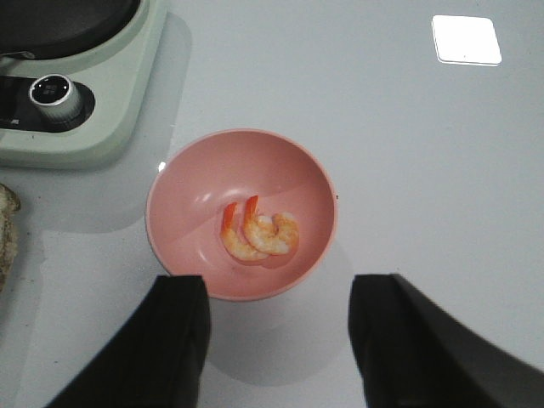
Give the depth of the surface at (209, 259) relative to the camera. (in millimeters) About 331 mm.
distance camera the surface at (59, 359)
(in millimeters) About 305 mm.
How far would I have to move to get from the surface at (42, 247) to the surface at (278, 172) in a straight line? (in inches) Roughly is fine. About 8 in.
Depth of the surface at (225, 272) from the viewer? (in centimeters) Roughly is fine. About 33 cm.
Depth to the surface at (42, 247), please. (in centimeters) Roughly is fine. About 34 cm.
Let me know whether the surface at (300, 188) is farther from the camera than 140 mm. Yes.
